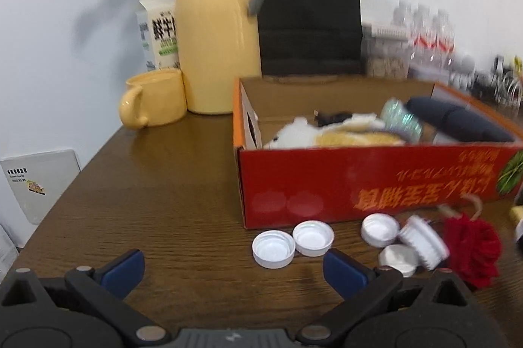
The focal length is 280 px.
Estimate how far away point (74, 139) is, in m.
0.790
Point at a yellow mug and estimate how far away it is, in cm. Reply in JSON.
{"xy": [153, 99], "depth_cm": 41.9}
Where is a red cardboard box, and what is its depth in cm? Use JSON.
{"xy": [287, 187], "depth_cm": 19.5}
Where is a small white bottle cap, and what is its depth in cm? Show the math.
Location: (272, 247)
Endpoints: (252, 249), (294, 249)
Size in the image = 294 − 252 = 42 px
True size ≈ 3.0 cm
Distance = focal length × true size / size in the image = 280 × 3.0 / 42 = 20.0 cm
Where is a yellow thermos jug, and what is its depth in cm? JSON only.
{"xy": [216, 6], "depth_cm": 36.5}
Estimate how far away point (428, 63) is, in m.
0.545
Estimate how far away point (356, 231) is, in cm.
20.9
